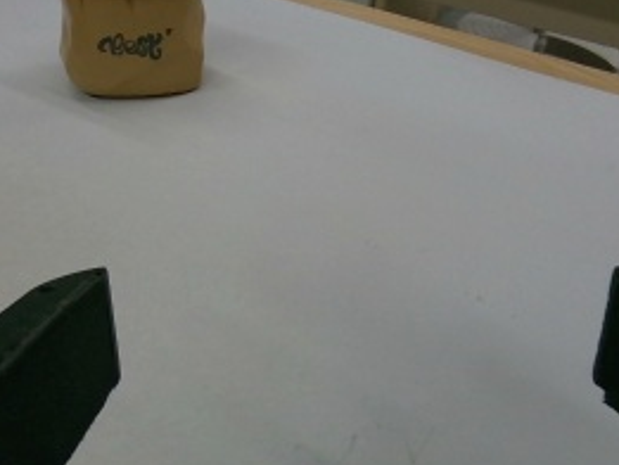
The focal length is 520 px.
Looking at the spot at pixel (532, 169) and the spot at pixel (311, 380), what sits nearer the lens is the spot at pixel (311, 380).
Looking at the spot at pixel (347, 316) and the spot at pixel (41, 145), the one further back is the spot at pixel (41, 145).
The distance between the camera and the spot at pixel (231, 349) comes out to 6.9 inches.
Relative to the camera, the spot at pixel (269, 181) sits at a depth of 9.8 inches.
The camera sees the spot at pixel (27, 195) at a depth of 9.0 inches.
